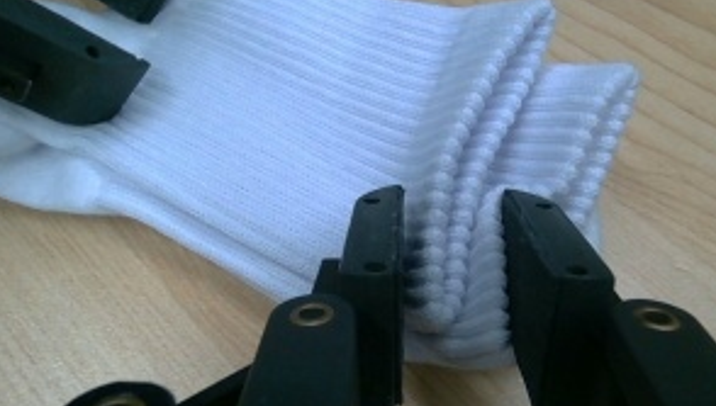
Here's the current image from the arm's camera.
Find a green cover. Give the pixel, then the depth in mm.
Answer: I don't see the green cover anywhere in the frame.
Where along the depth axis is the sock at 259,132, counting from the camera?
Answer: 130 mm
